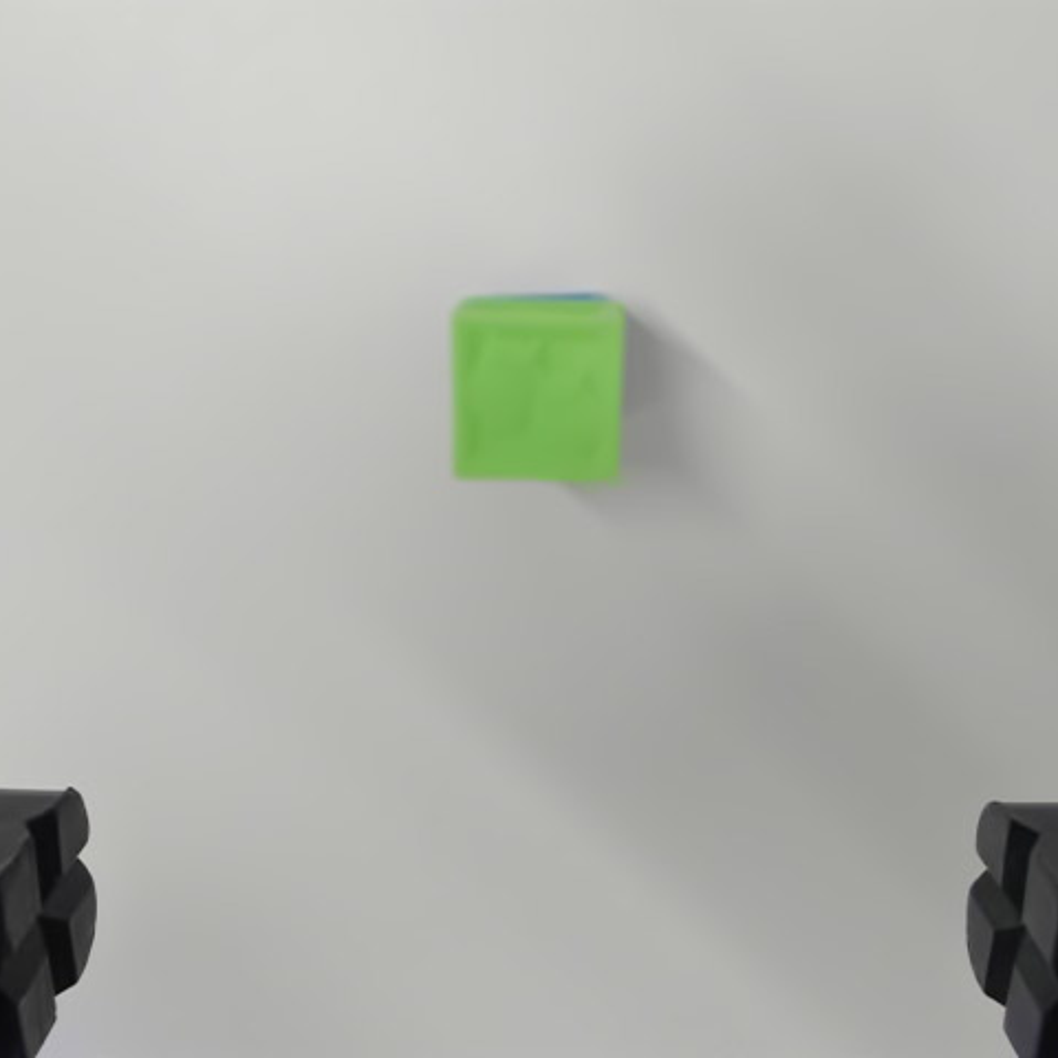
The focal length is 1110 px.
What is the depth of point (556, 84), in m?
0.429
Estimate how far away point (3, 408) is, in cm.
46.1
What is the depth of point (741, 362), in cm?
45.8
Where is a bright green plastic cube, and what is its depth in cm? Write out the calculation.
Position in the image: (534, 358)
Endpoints: (455, 390), (620, 390)
Apparent span = 620 - 455 = 165 px
Actual span ≈ 5.3 cm
Distance from the camera = focal length * actual span / apparent span = 1110 * 5.3 / 165 = 35.7 cm
